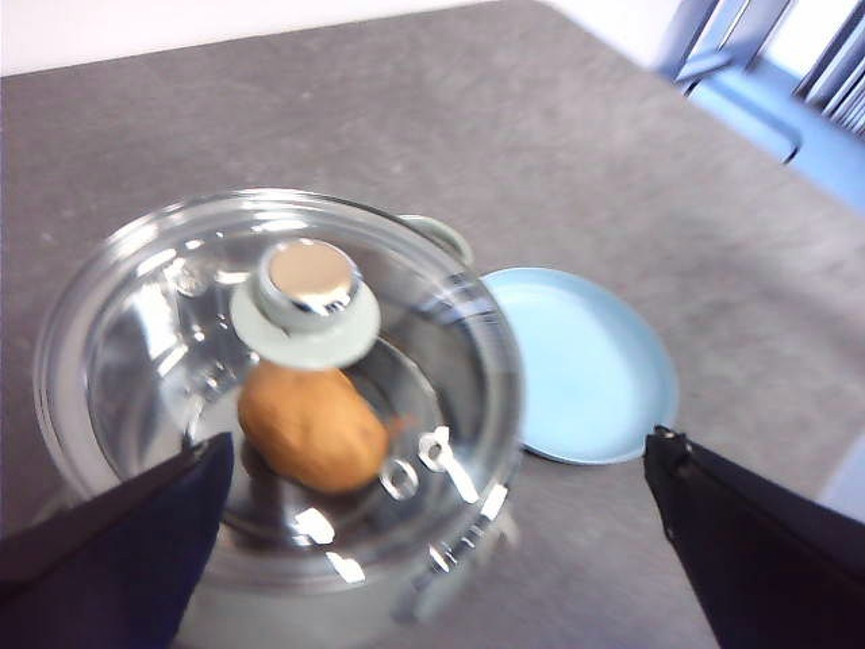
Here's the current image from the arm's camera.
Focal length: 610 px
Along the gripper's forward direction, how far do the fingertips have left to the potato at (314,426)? 18.4 cm
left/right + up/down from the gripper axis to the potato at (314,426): 7.1 cm to the left; 10.0 cm down
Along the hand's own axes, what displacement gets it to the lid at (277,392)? 9.3 cm to the left; 8.5 cm down; 19.5 cm forward
